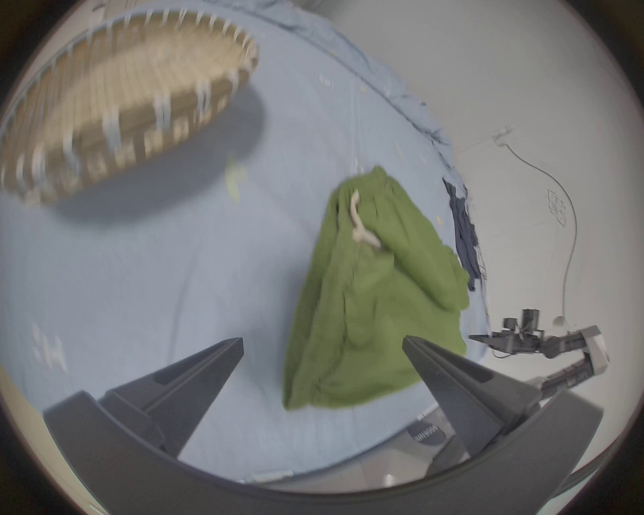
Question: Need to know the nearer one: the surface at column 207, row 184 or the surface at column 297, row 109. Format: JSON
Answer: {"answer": "surface at column 207, row 184"}

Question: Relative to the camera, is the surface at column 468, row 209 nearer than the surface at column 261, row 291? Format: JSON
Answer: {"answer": false}

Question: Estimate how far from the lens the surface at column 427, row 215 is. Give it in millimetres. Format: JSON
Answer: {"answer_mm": 386}

